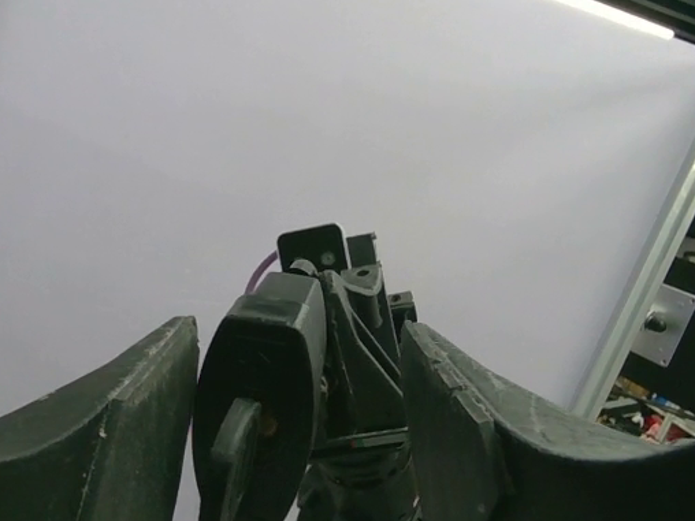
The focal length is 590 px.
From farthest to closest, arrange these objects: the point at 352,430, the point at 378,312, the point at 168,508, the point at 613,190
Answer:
1. the point at 613,190
2. the point at 378,312
3. the point at 352,430
4. the point at 168,508

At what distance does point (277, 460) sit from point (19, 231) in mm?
850

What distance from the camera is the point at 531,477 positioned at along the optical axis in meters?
0.061

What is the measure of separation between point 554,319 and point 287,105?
46.5 cm

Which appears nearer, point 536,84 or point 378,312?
point 378,312

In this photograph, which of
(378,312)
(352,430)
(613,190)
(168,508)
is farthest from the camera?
(613,190)

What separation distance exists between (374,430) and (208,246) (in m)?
0.621

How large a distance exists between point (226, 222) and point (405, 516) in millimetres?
561

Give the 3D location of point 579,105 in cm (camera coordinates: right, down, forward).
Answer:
(30.5, -20.4, 80.1)

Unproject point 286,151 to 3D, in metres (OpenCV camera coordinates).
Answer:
(-0.086, -0.153, 0.824)

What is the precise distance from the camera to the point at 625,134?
31.42 inches

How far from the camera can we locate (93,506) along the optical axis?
0.236 feet

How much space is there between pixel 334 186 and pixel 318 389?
683 millimetres

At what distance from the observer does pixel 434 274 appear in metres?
0.815

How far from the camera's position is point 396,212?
0.816m

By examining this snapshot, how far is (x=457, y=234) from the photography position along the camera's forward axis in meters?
0.813

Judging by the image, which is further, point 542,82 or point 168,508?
point 542,82

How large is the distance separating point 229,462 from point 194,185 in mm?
749

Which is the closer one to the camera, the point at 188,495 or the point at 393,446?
the point at 393,446

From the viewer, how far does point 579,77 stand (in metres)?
0.800

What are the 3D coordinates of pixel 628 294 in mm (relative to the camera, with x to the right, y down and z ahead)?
(362, 44, 787)

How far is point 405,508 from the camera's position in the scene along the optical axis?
34.4 cm

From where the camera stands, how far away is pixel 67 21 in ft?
2.749
